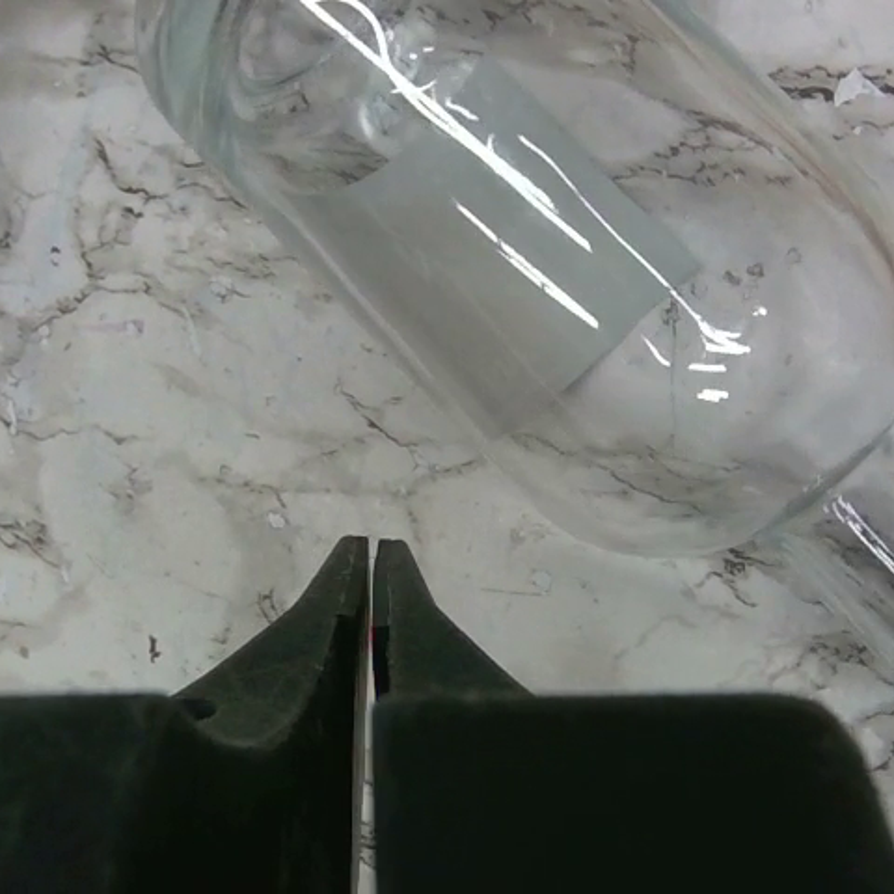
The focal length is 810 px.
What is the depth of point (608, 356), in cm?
21.5
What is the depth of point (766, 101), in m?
0.20
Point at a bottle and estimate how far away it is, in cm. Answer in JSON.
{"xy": [619, 256], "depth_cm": 21.1}
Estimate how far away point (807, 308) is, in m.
0.20
